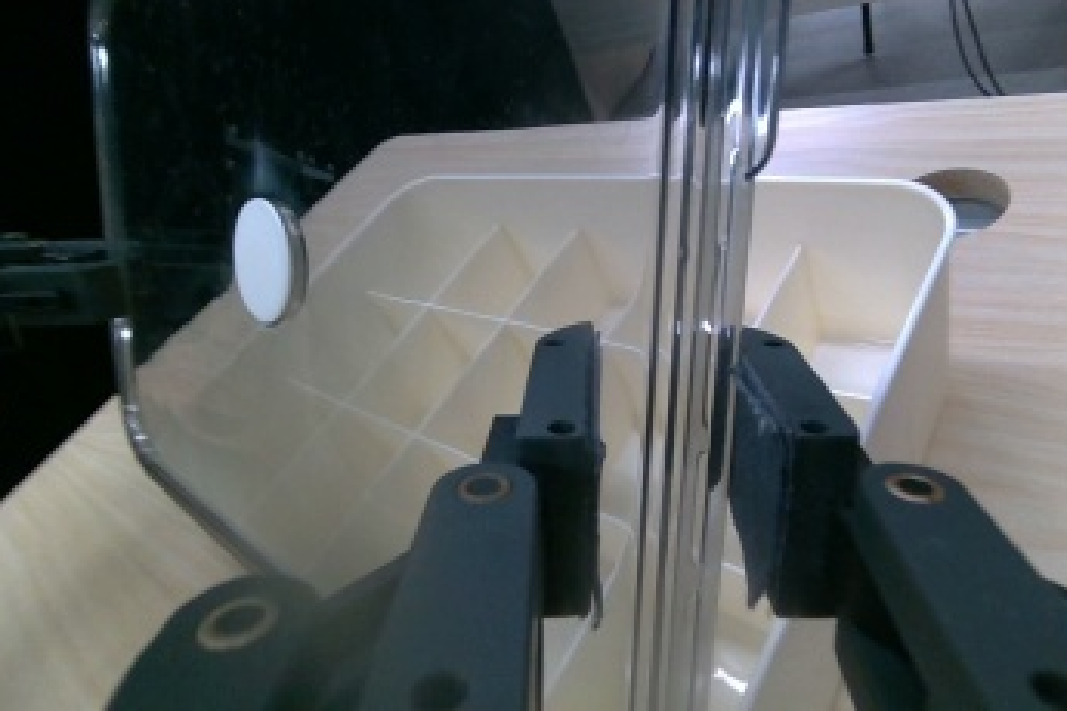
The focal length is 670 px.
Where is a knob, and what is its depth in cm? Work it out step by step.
Location: (267, 258)
Edges: (270, 199), (270, 326)
Size in the image = 326 - 199 = 127 px
True size ≈ 4.2 cm
Depth = focal length × true size / size in the image = 670 × 4.2 / 127 = 22.2 cm
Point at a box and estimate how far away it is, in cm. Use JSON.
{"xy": [901, 353], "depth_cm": 17.6}
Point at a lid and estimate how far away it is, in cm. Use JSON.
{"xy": [409, 109], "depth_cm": 17.4}
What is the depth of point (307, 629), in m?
0.054
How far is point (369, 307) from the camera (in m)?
0.197
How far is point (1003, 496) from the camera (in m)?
0.212
